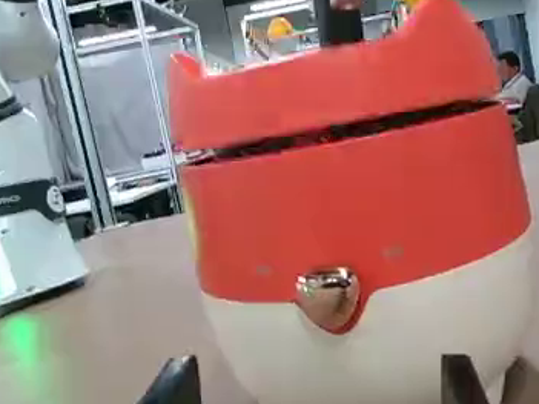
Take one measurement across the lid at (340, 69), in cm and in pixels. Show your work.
True size ≈ 14.8 cm
Endpoints: (171, 102), (486, 42)
Size in pixels = √((486 − 171)² + (102 − 42)²) = 321 px
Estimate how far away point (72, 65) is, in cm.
143.2
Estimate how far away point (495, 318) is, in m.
0.259
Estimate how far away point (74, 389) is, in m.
0.424
